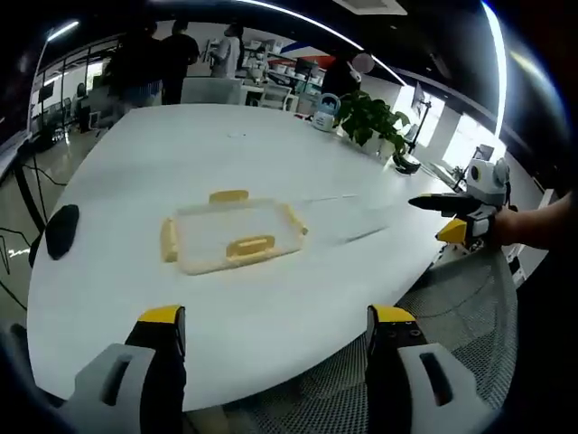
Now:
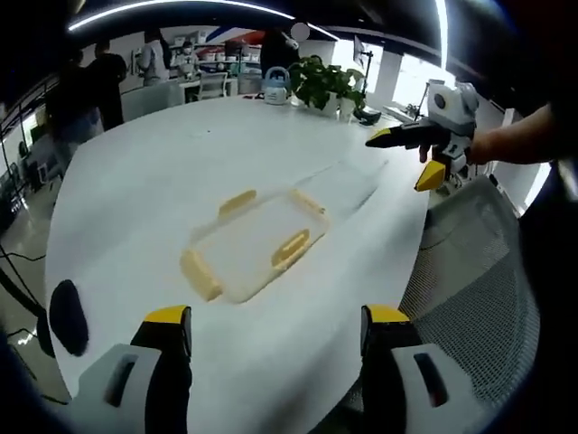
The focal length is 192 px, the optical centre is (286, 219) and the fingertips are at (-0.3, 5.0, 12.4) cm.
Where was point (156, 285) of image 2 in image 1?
[135, 235]
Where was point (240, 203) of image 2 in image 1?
[231, 199]
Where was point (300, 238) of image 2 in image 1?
[261, 241]
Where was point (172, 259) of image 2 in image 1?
[157, 222]
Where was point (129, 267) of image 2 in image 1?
[124, 215]
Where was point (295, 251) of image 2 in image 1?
[255, 253]
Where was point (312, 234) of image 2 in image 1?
[279, 245]
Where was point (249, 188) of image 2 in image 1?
[243, 188]
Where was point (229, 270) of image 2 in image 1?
[193, 246]
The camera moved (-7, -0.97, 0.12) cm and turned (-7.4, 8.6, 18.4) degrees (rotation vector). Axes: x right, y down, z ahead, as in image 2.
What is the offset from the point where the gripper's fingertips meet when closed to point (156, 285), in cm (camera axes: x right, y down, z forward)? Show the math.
Match in image 1: (135, 235)
Lens distortion: too large to triangulate
Depth ≈ 17.3 cm
Right of the camera ≈ -14.8 cm
Down from the camera ≈ 7.6 cm
From the fingertips = (right, down, depth) - fingertips = (-14.8, 7.6, 17.3) - (-0.3, 5.0, 12.4) = (-14.5, 2.6, 4.9) cm
Between the fingers? no
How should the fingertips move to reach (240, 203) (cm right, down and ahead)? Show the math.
Match in image 1: (231, 199)
Lens distortion: small
Without the rotation = (231, 199) rotated by (7.4, -8.6, -18.4) degrees = (189, 197)
Parallax in x = 189 - 240 = -51 px
Pixels from centre = 189 - 286 = -97 px
Depth = (focal length · move right - pixels from centre · move ahead) / parallax = (192 · (-7) - (-97) · 0.12) / (-51) = (-1344 - (-11.64)) / (-51) = -1332.36 / (-51) = 26.1 cm
Right of the camera = (x - centre x) · depth / focal length = (240 - 286) · 26.1 / 192 = -6.3 cm
Down from the camera = (y - centre y) · depth / focal length = (203 - 219) · 26.1 / 192 = -2.2 cm
From the fingertips = (right, down, depth) - fingertips = (-6.3, -2.2, 26.1) - (-0.3, 5.0, 12.4) = (-6.0, -7.2, 13.7) cm
Between the fingers? no
